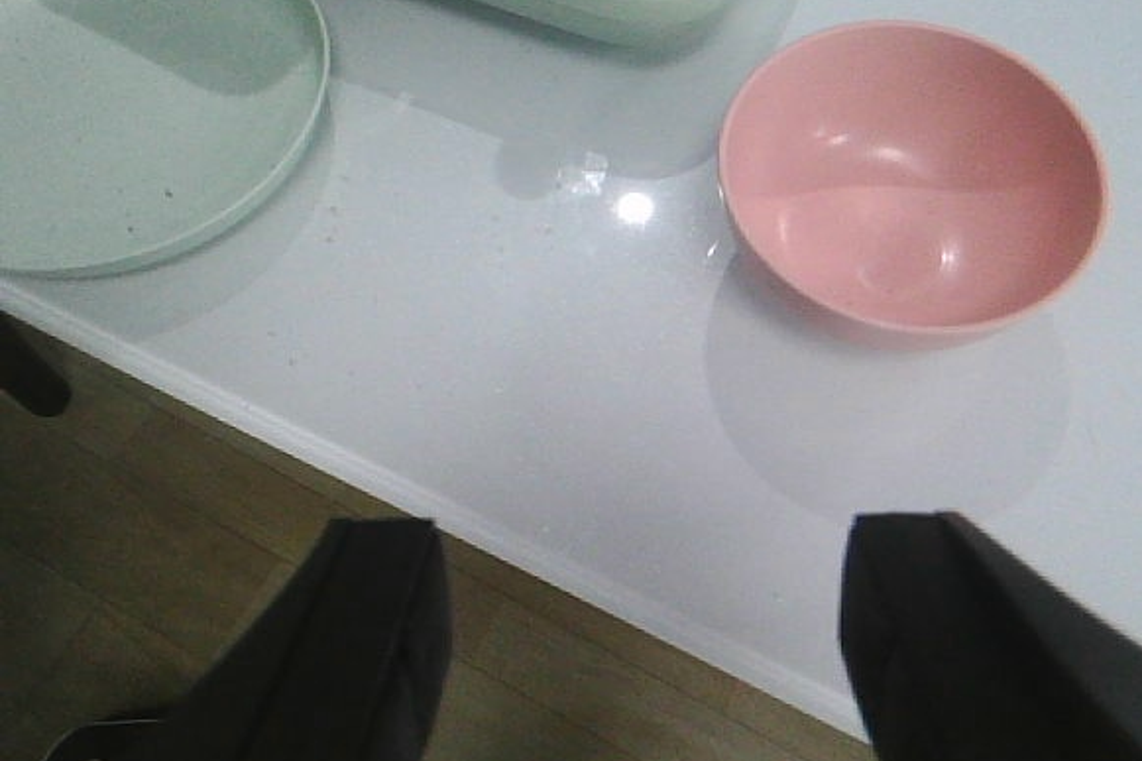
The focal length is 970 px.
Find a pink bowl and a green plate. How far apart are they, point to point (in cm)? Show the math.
Pink bowl: at (914, 181), depth ≈ 38.6 cm
Green plate: at (164, 46), depth ≈ 43.0 cm
Offset across the image ≈ 32.5 cm
Depth offset = 43.0 - 38.6 = 4.4 cm
Total distance = √(offset across the image² + depth offset²) = √(32.5² + 4.4²) = 32.8 cm
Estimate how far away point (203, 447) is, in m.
1.183
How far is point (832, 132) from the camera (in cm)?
37.7
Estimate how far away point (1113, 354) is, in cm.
37.2
